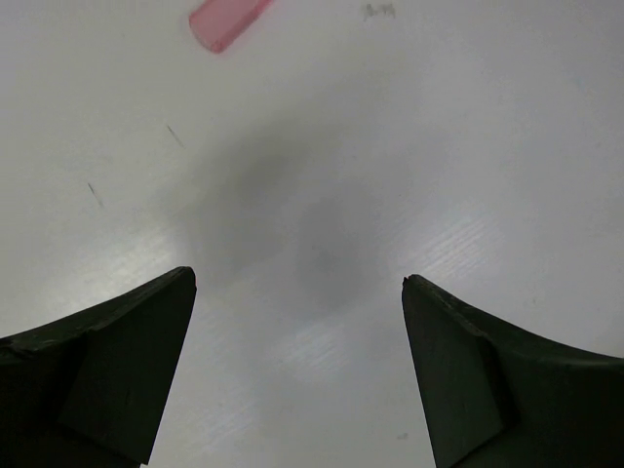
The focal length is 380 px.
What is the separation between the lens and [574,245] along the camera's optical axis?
13.40 inches

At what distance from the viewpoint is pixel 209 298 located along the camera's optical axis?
27.2 centimetres

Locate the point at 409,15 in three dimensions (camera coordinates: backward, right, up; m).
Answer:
(-0.287, 0.073, 0.168)

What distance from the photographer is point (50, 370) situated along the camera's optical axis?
70mm

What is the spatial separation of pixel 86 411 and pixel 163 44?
242mm

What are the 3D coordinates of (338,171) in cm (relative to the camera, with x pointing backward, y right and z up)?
(-28.5, 2.0, 4.9)

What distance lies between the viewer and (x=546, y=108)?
0.321 metres

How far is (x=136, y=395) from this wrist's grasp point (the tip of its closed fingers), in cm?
6.8

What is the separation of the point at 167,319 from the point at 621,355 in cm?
42.9

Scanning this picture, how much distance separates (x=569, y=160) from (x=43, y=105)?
405mm

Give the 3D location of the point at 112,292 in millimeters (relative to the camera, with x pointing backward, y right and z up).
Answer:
(-257, -135, -37)

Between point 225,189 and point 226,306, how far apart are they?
8.4 cm

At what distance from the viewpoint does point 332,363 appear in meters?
0.298

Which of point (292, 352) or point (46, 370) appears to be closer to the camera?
point (46, 370)

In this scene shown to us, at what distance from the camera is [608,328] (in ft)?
1.176

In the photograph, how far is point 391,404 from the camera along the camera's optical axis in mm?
313

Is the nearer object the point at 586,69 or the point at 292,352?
the point at 292,352

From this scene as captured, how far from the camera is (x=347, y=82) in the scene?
281mm

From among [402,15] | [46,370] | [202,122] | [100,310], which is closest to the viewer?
[46,370]

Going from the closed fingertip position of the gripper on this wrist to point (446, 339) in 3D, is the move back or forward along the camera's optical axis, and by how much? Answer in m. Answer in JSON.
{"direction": "back", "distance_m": 0.048}

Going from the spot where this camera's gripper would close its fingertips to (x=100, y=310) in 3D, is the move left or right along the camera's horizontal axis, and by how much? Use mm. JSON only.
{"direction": "left", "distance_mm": 49}

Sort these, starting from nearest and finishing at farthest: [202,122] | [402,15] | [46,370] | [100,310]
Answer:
[46,370], [100,310], [202,122], [402,15]

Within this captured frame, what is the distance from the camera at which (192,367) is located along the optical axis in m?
0.274

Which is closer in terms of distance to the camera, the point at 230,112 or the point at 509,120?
the point at 230,112

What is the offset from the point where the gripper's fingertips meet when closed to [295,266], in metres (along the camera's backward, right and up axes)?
(-0.135, -0.006, -0.005)

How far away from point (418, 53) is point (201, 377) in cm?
29.2

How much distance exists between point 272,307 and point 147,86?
17.4 cm
